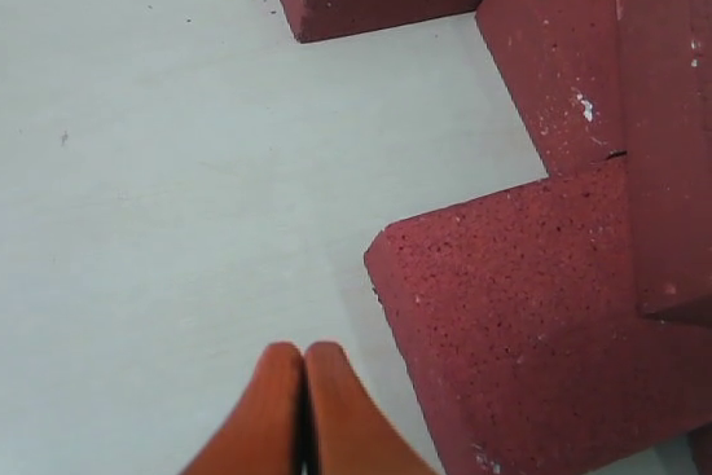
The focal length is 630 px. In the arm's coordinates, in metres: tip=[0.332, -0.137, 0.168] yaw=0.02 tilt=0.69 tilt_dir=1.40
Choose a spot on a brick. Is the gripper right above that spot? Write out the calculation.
Brick: at (544, 382)
Spot straight below the gripper: (235, 417)
Offset right in the image ≈ 0.121 m
Offset up in the image ≈ 0.015 m
Image right, in the arm's axes = (cos(yaw), sin(yaw)) = (cos(0.02), sin(0.02)) = (1.000, 0.020)
Image up, in the arm's axes = (-sin(yaw), cos(yaw)) = (-0.020, 1.000)
Move = offset right × image right + offset up × image up = 0.121 × (1.000, 0.020) + 0.015 × (-0.020, 1.000) = (0.121, 0.017) m
Goal = tip + move = (0.332, -0.137) + (0.121, 0.017) = (0.453, -0.120) m
Distance to move = √(0.121² + 0.017²) = 0.122 m
Lined up (within 0.02 m)? 0.122 ≥ 0.02, so no
